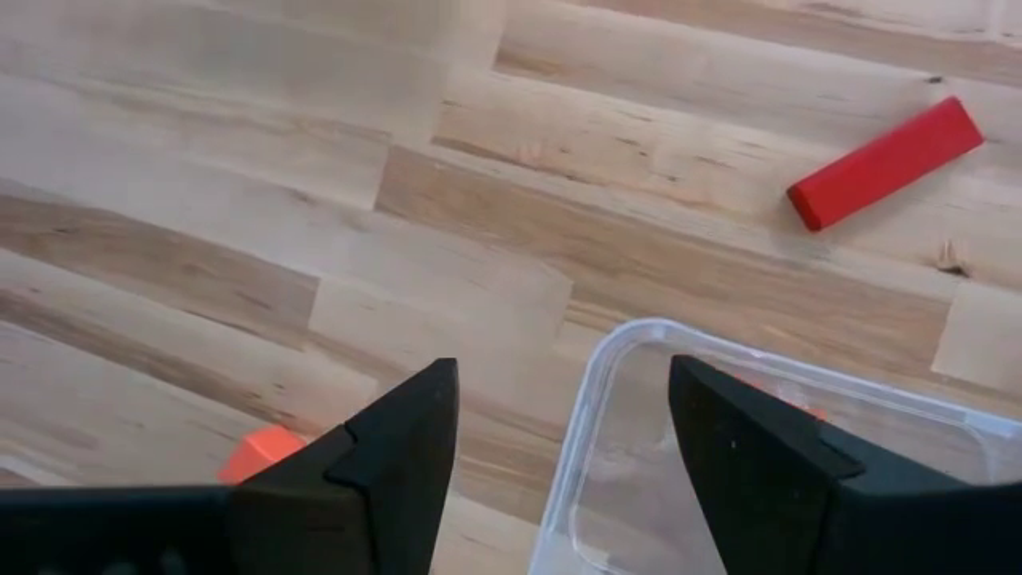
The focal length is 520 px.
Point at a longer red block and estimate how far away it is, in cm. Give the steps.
Position in the image: (938, 134)
Edges: (872, 142), (897, 188)
Size in the image = √((897 - 872)² + (188 - 142)²) = 52 px
Physical size ≈ 2.4 cm
Distance from the camera = focal length · physical size / size in the image = 520 · 2.4 / 52 = 24.0 cm
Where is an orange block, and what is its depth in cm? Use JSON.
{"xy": [267, 444], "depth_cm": 27.1}
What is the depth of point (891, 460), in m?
0.063
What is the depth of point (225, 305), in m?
0.304
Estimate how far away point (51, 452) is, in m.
0.321
